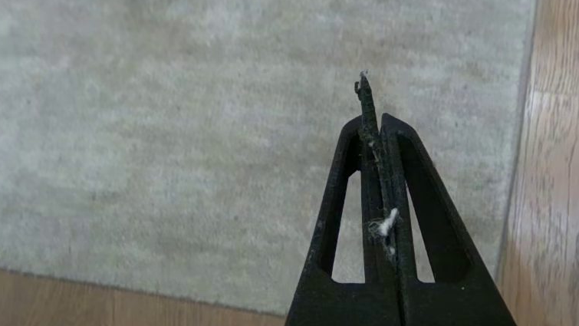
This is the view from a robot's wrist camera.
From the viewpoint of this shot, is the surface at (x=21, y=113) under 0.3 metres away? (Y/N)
N
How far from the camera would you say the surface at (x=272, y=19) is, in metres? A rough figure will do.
From where the picture was taken, the surface at (x=272, y=19) is about 0.66 metres away.
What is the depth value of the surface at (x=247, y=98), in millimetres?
The surface at (x=247, y=98) has a depth from the camera of 656 millimetres.
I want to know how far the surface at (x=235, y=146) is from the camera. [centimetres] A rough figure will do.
Measured from the camera, the surface at (x=235, y=146) is 65 centimetres away.
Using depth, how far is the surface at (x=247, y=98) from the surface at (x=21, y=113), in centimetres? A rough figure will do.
As the crow flies, the surface at (x=247, y=98) to the surface at (x=21, y=113) is 30 centimetres.
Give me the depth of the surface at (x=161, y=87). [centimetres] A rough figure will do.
The estimated depth of the surface at (x=161, y=87) from the camera is 67 centimetres.
